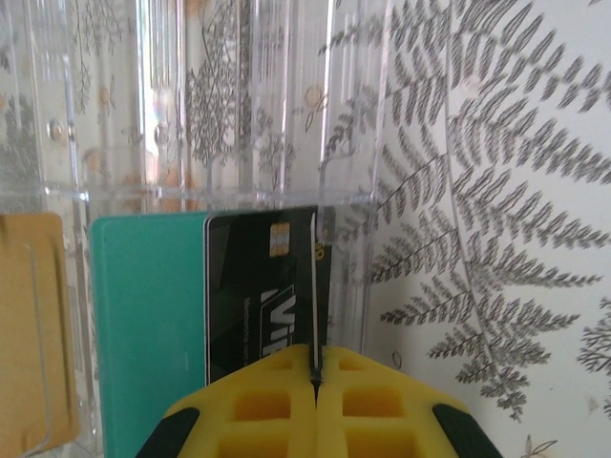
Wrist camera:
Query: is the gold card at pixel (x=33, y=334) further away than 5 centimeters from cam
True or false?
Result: true
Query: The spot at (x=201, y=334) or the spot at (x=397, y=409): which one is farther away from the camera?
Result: the spot at (x=201, y=334)
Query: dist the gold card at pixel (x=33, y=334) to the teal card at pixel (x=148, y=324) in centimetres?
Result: 4.6 centimeters
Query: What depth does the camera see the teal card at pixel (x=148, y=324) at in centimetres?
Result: 11.2 centimeters
